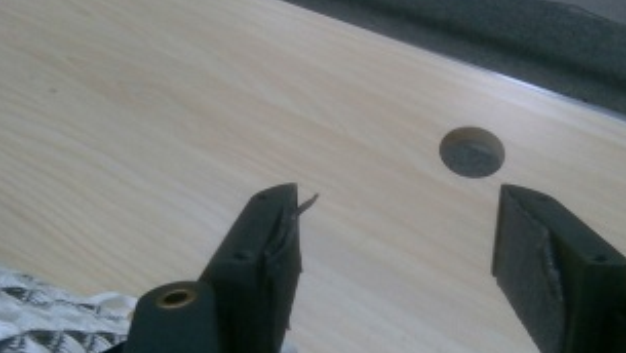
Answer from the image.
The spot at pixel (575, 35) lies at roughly 131.5cm from the camera.
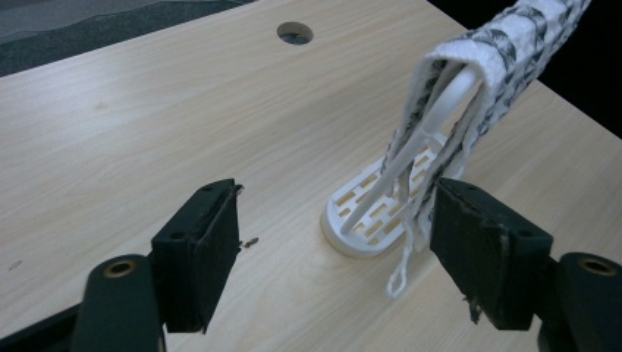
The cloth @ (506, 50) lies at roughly 12.7cm from the camera.
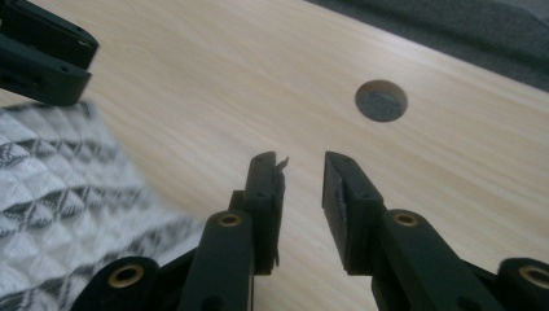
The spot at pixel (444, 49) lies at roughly 112.8cm from the camera.
